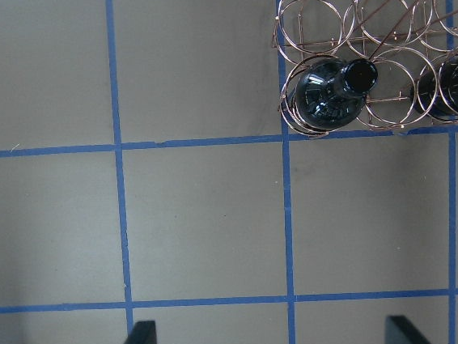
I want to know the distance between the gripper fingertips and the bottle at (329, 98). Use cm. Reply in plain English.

Approximately 24.7 cm.

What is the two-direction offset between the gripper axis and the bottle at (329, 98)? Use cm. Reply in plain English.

Move the gripper 7.1 cm right and 12.4 cm up.

